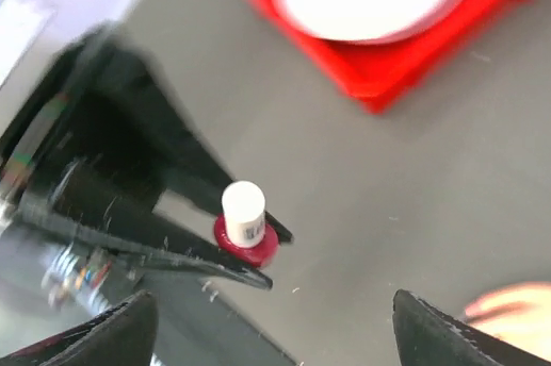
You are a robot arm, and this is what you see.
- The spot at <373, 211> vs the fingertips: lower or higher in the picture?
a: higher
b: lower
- a
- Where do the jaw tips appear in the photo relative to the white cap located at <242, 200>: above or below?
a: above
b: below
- b
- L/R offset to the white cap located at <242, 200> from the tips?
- 13 millimeters to the left
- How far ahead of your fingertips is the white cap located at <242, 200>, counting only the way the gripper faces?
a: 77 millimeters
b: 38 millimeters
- b
